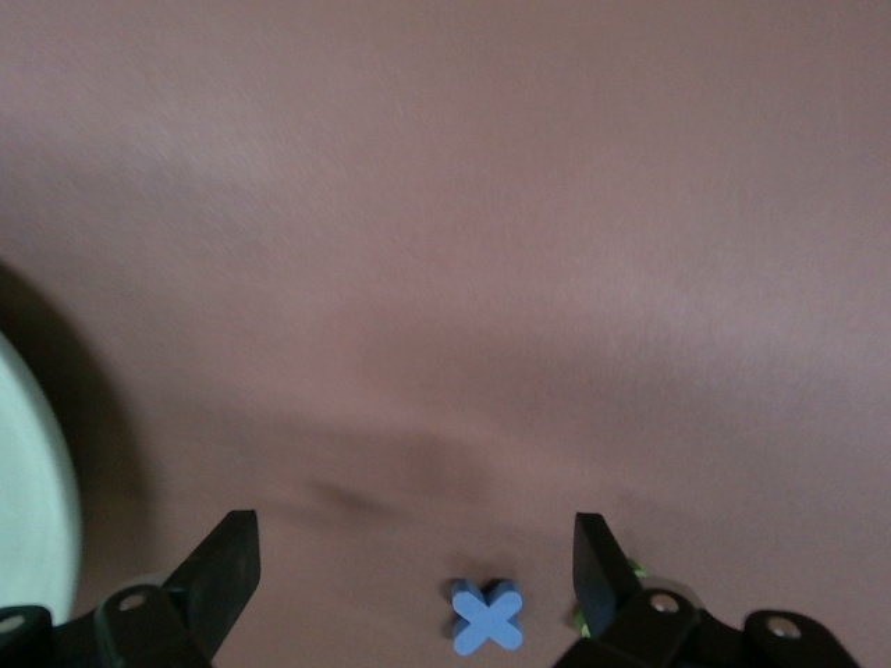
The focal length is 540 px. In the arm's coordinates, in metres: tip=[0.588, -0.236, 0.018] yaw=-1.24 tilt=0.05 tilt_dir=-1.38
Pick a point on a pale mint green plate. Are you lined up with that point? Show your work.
Pale mint green plate: at (42, 507)
Spot straight below the gripper: (416, 511)
Gap right in the picture ~ -0.105 m
Gap up in the picture ~ 0.018 m
Picture right, in the arm's axes = (cos(yaw), sin(yaw)) = (cos(-1.24), sin(-1.24)) = (0.325, -0.946)
Picture up, in the arm's axes = (-sin(yaw), cos(yaw)) = (0.946, 0.325)
Move = gap right * picture right + gap up * picture up = -0.105 * (0.325, -0.946) + 0.018 * (0.946, 0.325) = (-0.017, 0.105) m
New position = tip + move = (0.588, -0.236) + (-0.017, 0.105) = (0.571, -0.131) m
Length of the move = sqrt((-0.017)**2 + 0.105**2) = 0.106 m
Lined up (within 0.02 m)? 0.106 >= 0.02, so no
